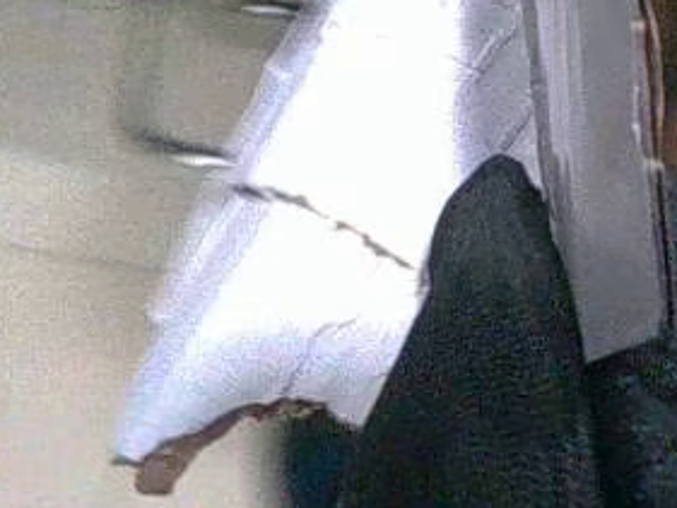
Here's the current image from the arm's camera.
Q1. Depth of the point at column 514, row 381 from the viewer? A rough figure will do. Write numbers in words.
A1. six centimetres

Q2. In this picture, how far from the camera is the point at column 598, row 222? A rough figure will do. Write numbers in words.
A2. seven centimetres

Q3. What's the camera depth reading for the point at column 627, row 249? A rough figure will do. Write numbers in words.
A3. seven centimetres

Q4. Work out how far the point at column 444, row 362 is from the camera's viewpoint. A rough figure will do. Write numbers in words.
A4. seven centimetres

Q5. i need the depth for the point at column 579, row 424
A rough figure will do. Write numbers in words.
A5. six centimetres

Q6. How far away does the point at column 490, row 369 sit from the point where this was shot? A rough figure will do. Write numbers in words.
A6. six centimetres

